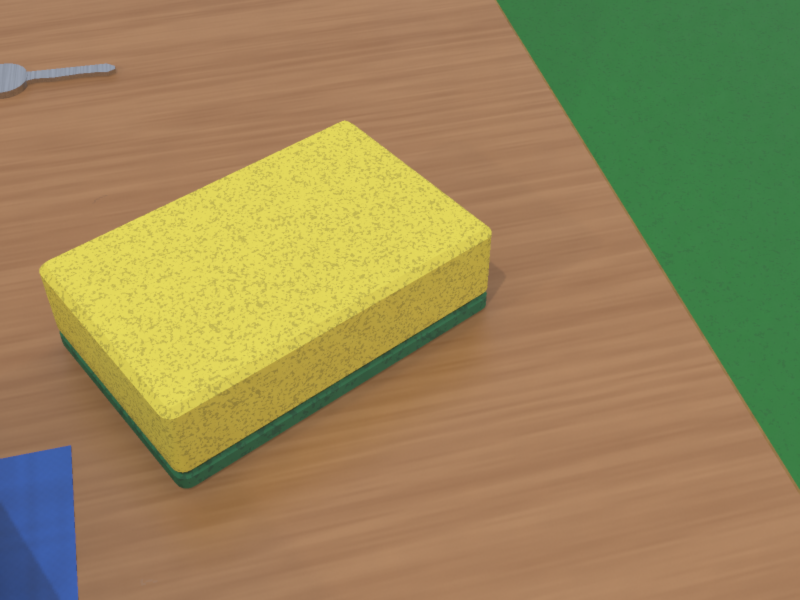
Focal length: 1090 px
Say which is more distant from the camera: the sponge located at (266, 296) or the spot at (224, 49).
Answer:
the spot at (224, 49)
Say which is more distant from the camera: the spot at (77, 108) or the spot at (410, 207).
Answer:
the spot at (77, 108)
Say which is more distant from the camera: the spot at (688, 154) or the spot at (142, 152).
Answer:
the spot at (688, 154)
